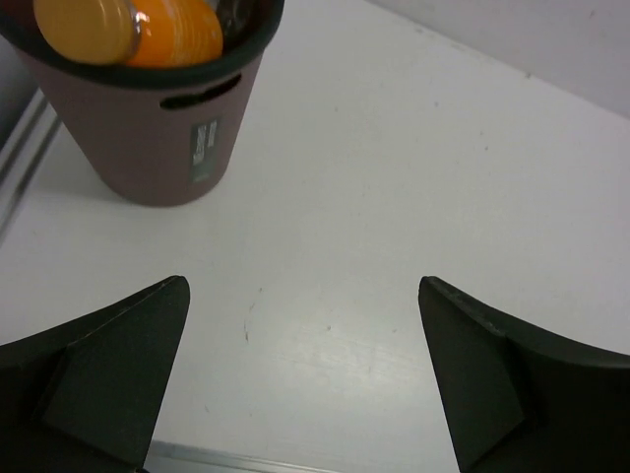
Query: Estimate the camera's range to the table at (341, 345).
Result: 17.6 in
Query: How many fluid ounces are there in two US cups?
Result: 16 fluid ounces
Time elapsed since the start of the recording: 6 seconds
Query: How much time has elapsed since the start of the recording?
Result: 6 seconds
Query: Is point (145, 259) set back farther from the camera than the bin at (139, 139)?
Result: Yes
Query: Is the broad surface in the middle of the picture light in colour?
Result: Yes, the broad surface is white or pale grey.
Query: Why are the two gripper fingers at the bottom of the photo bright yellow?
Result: The two gripper fingers are not bright yellow; they are dark, nearly black.
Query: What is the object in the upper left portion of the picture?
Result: It is a brownish bin with a dark rim.
